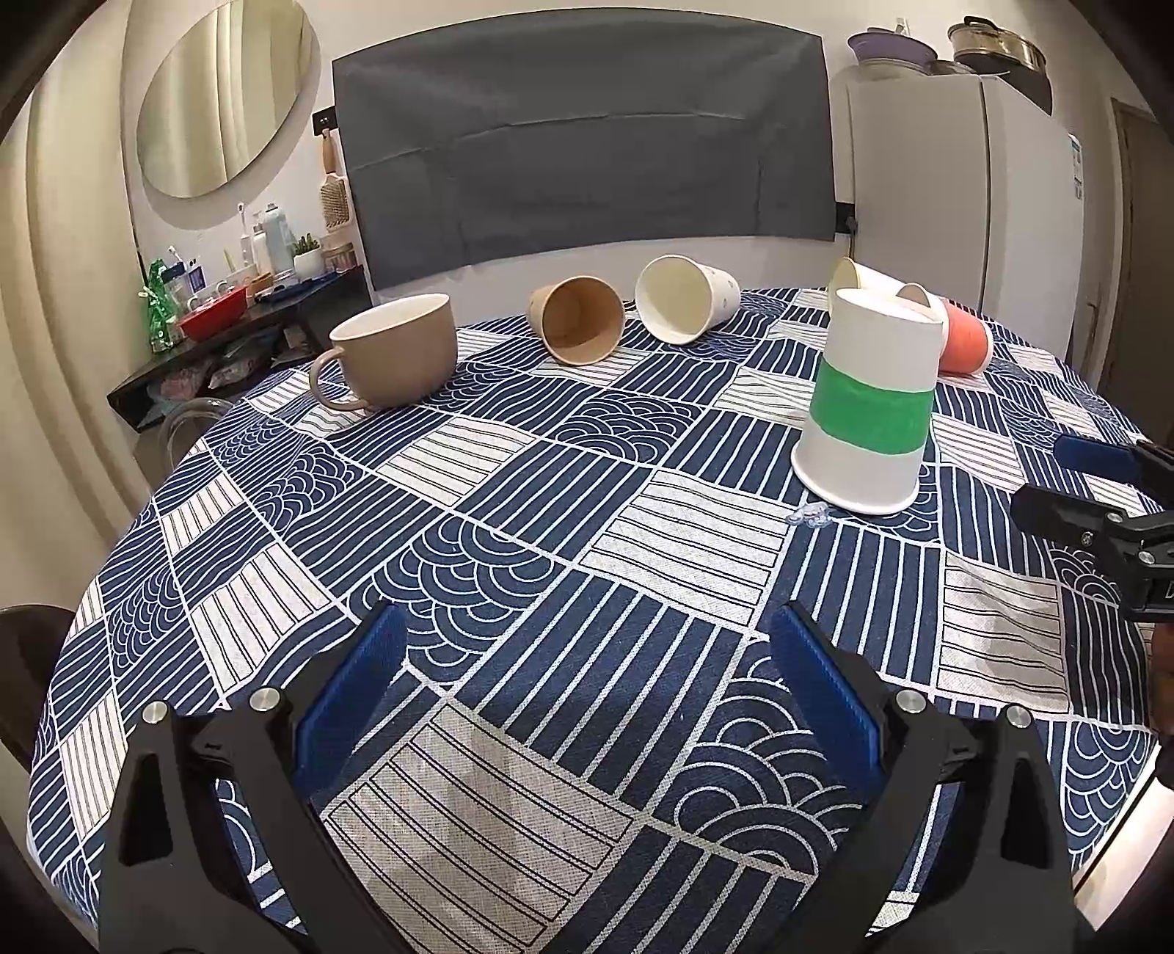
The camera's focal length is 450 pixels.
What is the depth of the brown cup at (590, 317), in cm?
36.0
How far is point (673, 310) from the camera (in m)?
0.363
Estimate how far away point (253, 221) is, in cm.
71.1
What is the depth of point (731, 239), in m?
0.927
